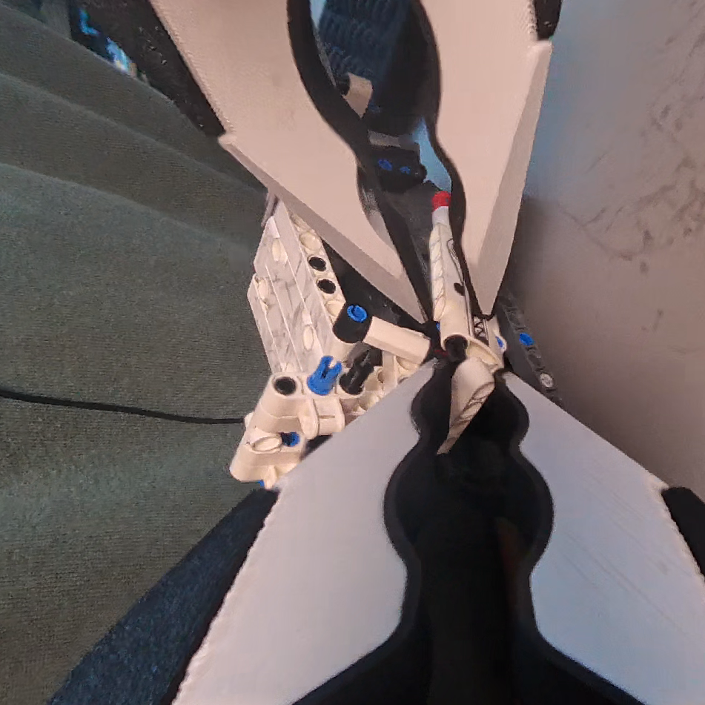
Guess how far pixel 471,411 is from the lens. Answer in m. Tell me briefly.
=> Relative to the camera, pixel 471,411 sits at a depth of 0.141 metres.
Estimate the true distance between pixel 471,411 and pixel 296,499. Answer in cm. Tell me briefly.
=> The direct distance between pixel 471,411 and pixel 296,499 works out to 6.1 centimetres.
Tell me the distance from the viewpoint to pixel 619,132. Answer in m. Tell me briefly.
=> Pixel 619,132 is at a depth of 0.171 metres.
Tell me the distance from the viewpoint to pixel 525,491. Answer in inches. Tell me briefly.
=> Pixel 525,491 has a depth from the camera of 3.9 inches.
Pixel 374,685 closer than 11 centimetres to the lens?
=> Yes.
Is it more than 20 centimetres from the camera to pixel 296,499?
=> No.
